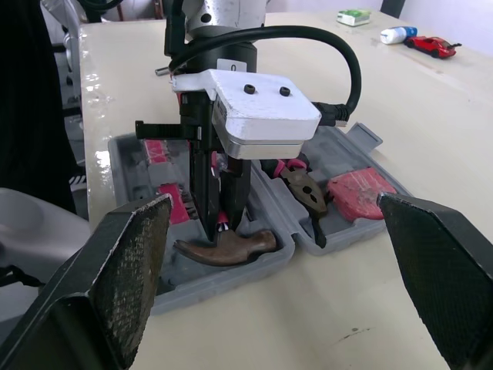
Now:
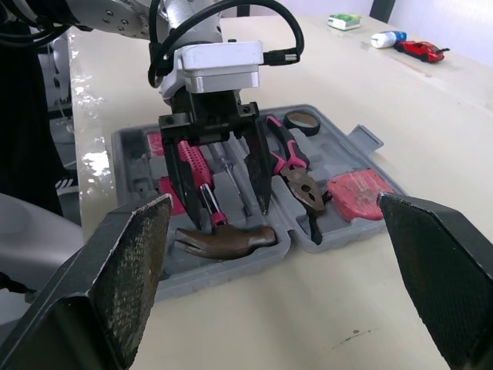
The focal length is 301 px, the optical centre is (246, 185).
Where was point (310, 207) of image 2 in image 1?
[312, 209]
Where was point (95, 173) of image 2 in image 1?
[102, 170]
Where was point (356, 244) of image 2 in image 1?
[358, 245]
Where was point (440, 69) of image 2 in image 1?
[451, 65]
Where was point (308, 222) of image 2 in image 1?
[311, 224]
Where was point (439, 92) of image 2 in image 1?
[449, 89]
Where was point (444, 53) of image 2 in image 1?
[456, 48]
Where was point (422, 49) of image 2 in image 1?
[433, 45]
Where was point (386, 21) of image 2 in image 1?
[397, 16]
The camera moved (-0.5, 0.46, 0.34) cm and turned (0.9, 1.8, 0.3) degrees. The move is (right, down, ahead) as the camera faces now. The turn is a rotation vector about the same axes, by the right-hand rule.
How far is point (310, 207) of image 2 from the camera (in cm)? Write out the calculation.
In image 1: (312, 209)
Lens distortion: small
With the camera's turn undone = (312, 209) rotated by (-0.9, -1.8, -0.3) degrees = (302, 213)
Disparity in x = 302 - 310 = -8 px, too small to triangulate
Depth: about 26.1 cm
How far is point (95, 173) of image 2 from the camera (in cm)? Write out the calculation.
In image 1: (102, 170)
Lens distortion: small
With the camera's turn undone = (102, 170) rotated by (-0.9, -1.8, -0.3) degrees = (90, 175)
Disparity in x = 90 - 95 = -5 px, too small to triangulate
Depth: about 29.7 cm
